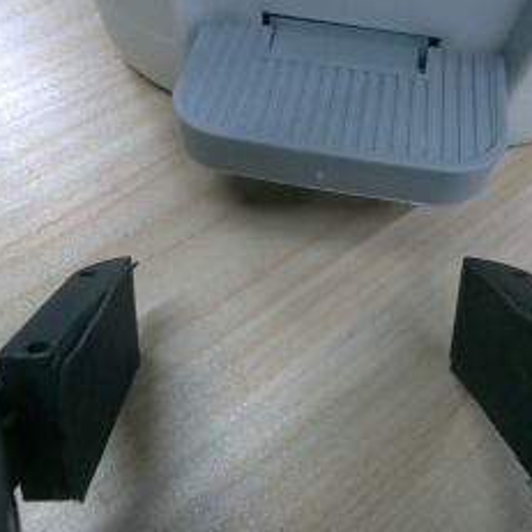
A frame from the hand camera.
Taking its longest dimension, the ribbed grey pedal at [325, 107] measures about 6.9cm.
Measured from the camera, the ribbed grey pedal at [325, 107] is 10.4cm away.
